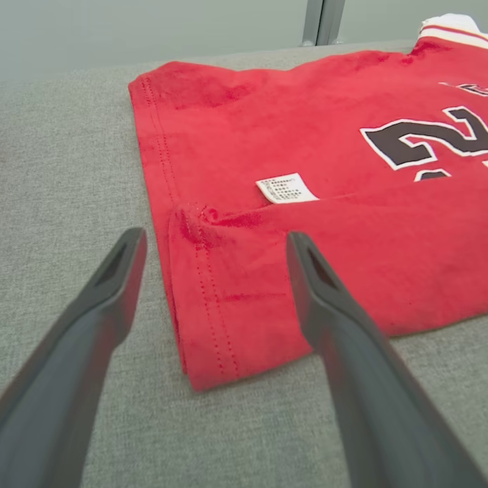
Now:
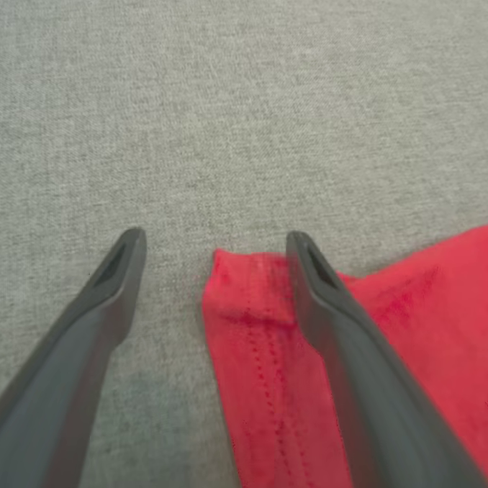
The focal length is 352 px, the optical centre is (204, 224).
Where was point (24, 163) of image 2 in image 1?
[93, 140]
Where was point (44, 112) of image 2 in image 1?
[104, 123]
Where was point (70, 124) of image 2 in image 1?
[116, 126]
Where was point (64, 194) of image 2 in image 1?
[111, 150]
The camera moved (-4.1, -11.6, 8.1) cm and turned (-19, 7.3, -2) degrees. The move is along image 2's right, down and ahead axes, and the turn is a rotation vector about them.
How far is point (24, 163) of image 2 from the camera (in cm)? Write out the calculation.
Match in image 1: (93, 140)
Lens distortion: small
With the camera's turn undone = (93, 140) rotated by (19, -7.3, 2) degrees = (24, -15)
Shift in y = -15 - 163 = -178 px
Pixels from centre = -15 - 224 = -239 px
Depth = (focal length * move down - pixels from centre * move ahead) / shift = (352 * (-11.6) - (-239) * 8.1) / (-178) = (-4083.2 - (-1935.9)) / (-178) = -2147.3 / (-178) = 12.1 cm
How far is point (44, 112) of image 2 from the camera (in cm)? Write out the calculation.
Match in image 1: (104, 123)
Lens distortion: small
With the camera's turn undone = (104, 123) rotated by (19, -7.3, 2) degrees = (36, -38)
Shift in y = -38 - 112 = -150 px
Pixels from centre = -38 - 224 = -262 px
Depth = (focal length * move down - pixels from centre * move ahead) / shift = (352 * (-11.6) - (-262) * 8.1) / (-150) = (-4083.2 - (-2122.2)) / (-150) = -1961 / (-150) = 13.1 cm
